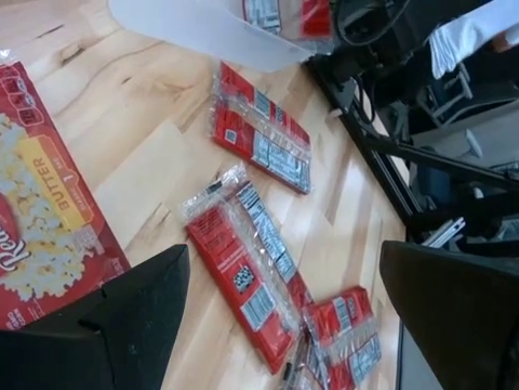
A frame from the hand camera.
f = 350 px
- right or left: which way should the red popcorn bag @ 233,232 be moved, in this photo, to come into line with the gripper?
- right
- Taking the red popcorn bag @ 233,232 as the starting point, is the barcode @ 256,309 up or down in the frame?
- down
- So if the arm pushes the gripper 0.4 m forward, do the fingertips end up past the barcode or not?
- yes
